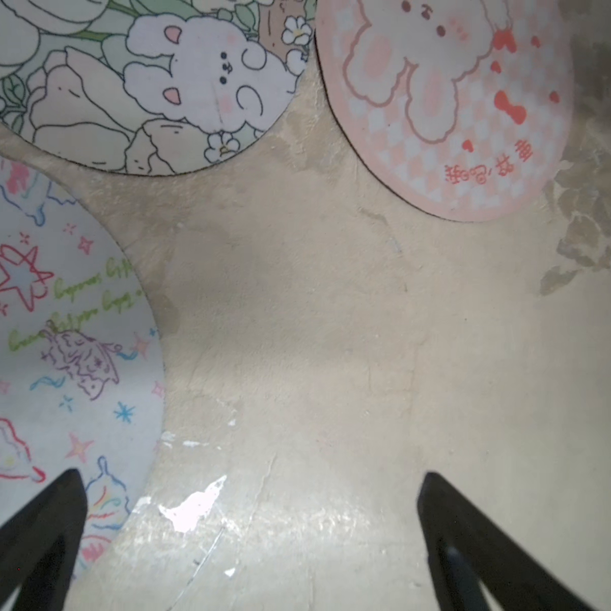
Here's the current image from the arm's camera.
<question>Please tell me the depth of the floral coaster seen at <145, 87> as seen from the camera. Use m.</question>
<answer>0.149</answer>
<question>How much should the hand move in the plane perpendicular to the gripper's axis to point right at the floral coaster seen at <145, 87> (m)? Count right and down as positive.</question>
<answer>[-0.050, -0.097]</answer>
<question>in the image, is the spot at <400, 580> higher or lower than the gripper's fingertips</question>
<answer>lower</answer>
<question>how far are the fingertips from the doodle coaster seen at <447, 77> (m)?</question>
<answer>0.217</answer>
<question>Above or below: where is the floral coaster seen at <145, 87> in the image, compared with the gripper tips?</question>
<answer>above</answer>
